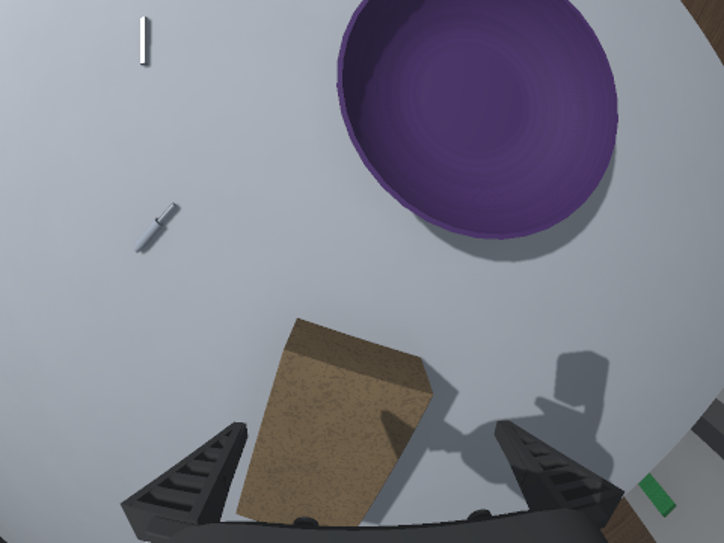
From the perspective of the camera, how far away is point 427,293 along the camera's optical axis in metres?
0.25

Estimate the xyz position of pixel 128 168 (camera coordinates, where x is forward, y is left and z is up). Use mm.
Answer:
(230, 168, 75)

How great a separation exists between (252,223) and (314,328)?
0.08 meters

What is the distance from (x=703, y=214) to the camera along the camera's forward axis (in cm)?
24.1

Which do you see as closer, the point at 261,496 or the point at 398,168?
the point at 398,168

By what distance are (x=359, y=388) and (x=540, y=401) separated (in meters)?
0.17

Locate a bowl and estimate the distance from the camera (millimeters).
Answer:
(478,109), 221 millimeters

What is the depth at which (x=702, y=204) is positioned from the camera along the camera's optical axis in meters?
0.24

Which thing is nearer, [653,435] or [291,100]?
[291,100]

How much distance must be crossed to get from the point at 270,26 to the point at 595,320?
1.059 feet

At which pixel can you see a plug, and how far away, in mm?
[153,230], 233 mm

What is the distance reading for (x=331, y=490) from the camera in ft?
0.76

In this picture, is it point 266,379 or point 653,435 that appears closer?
point 266,379

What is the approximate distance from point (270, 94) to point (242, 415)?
9.45 inches

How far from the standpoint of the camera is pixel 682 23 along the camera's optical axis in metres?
0.20

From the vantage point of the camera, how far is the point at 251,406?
275mm

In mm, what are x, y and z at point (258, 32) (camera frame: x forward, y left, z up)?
(210, 67, 160)

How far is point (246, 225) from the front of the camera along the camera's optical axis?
241mm

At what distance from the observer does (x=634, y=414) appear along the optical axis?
0.942 ft

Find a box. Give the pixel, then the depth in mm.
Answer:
(332, 427), 219 mm
